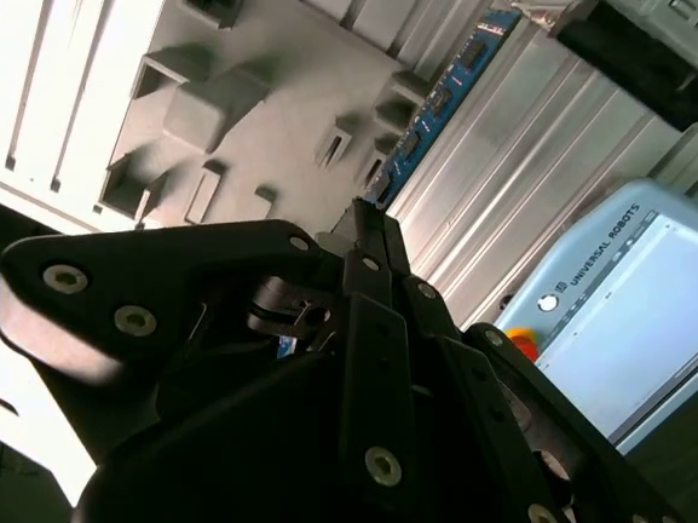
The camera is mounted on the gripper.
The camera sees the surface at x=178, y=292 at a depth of 8.3cm.
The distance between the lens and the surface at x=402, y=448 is 7.2cm.
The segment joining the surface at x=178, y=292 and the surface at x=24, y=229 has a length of 148.3cm.
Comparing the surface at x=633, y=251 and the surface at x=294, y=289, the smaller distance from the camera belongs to the surface at x=294, y=289.
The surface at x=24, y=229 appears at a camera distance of 128.5cm.
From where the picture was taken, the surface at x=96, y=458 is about 6.3cm away.
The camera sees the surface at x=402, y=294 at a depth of 12.8cm.
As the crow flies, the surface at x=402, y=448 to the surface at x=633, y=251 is 39.6cm.
